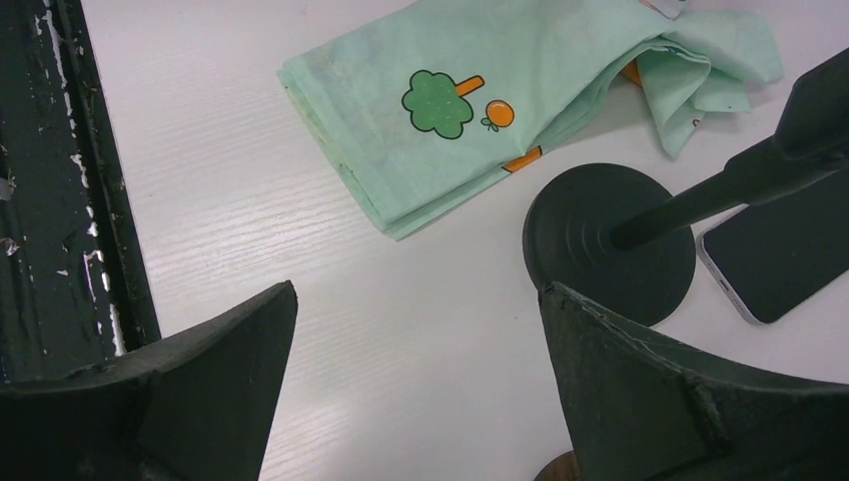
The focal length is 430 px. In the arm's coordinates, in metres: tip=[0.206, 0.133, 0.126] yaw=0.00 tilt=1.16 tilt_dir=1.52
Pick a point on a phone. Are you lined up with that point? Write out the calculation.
Phone: at (773, 253)
Where the gripper would land if lowered straight down: (398, 322)
Error right in the picture ≈ 0.253 m
Error up in the picture ≈ 0.046 m
Picture right, in the arm's axes = (cos(yaw), sin(yaw)) = (cos(0.00), sin(0.00)) = (1.000, 0.000)
Picture up, in the arm's axes = (-sin(yaw), cos(yaw)) = (0.000, 1.000)
Move = error right × picture right + error up × picture up = 0.253 × (1.000, 0.000) + 0.046 × (0.000, 1.000) = (0.253, 0.046) m
Goal = tip + move = (0.206, 0.133) + (0.253, 0.046) = (0.459, 0.179) m
Distance to move = √(0.253² + 0.046²) = 0.257 m
Lined up (within 0.02 m)? 0.257 ≥ 0.02, so no
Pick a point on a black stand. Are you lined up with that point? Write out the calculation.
Black stand: at (609, 245)
Where the gripper would land if lowered straight down: (398, 322)
Error right in the picture ≈ 0.130 m
Error up in the picture ≈ 0.046 m
Picture right, in the arm's axes = (cos(yaw), sin(yaw)) = (cos(0.00), sin(0.00)) = (1.000, 0.000)
Picture up, in the arm's axes = (-sin(yaw), cos(yaw)) = (0.000, 1.000)
Move = error right × picture right + error up × picture up = 0.130 × (1.000, 0.000) + 0.046 × (0.000, 1.000) = (0.130, 0.046) m
Goal = tip + move = (0.206, 0.133) + (0.130, 0.046) = (0.336, 0.179) m
Distance to move = √(0.130² + 0.046²) = 0.138 m
Lined up (within 0.02 m)? 0.138 ≥ 0.02, so no
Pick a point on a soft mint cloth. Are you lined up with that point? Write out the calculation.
Soft mint cloth: at (464, 84)
Where the gripper would land if lowered straight down: (398, 322)
Error right in the picture ≈ 0.044 m
Error up in the picture ≈ 0.162 m
Picture right, in the arm's axes = (cos(yaw), sin(yaw)) = (cos(0.00), sin(0.00)) = (1.000, 0.000)
Picture up, in the arm's axes = (-sin(yaw), cos(yaw)) = (0.000, 1.000)
Move = error right × picture right + error up × picture up = 0.044 × (1.000, 0.000) + 0.162 × (0.000, 1.000) = (0.044, 0.162) m
Goal = tip + move = (0.206, 0.133) + (0.044, 0.162) = (0.250, 0.295) m
Distance to move = √(0.044² + 0.162²) = 0.168 m
Lined up (within 0.02 m)? 0.168 ≥ 0.02, so no
